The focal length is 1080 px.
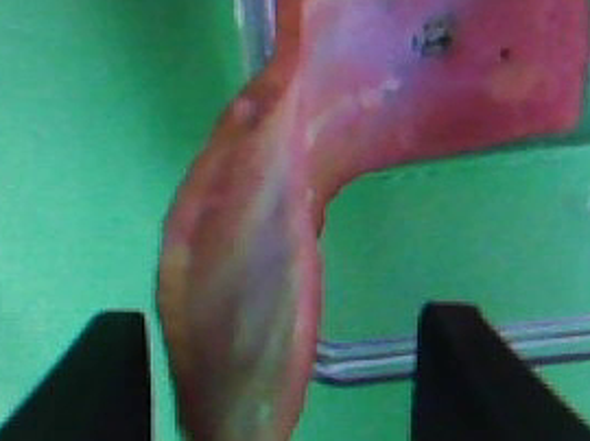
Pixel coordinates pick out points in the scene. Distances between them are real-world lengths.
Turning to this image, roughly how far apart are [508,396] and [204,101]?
0.102 m

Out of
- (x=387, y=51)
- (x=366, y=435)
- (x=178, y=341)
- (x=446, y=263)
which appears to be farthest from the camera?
(x=366, y=435)

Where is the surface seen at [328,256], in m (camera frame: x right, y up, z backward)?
(0.006, -0.007, -0.205)

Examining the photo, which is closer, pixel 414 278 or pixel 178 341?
pixel 178 341

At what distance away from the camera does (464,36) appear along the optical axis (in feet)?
0.583

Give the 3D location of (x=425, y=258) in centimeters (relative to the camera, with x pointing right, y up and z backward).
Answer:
(2.5, -0.7, -20.8)

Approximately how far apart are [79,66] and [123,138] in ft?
0.051

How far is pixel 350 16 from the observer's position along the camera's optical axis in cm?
17.2

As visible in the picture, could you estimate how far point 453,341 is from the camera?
0.355ft

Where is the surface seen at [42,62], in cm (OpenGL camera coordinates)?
(-4.3, 2.7, -18.1)

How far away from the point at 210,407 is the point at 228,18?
8.6 cm

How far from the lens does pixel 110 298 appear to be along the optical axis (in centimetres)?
20.7

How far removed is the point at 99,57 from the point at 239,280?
0.266ft

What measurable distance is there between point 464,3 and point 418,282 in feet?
0.195

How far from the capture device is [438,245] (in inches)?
8.12

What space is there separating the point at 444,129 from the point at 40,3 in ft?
0.235

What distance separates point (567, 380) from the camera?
0.742 ft

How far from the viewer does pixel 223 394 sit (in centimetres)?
11.2

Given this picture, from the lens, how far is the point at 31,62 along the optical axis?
18.1 cm

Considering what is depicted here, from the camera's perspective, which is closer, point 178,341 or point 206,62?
point 178,341

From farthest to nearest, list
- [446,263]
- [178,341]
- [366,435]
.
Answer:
[366,435]
[446,263]
[178,341]

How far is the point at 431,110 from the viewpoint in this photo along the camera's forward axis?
18.3cm

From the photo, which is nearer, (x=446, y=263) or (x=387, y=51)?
(x=387, y=51)
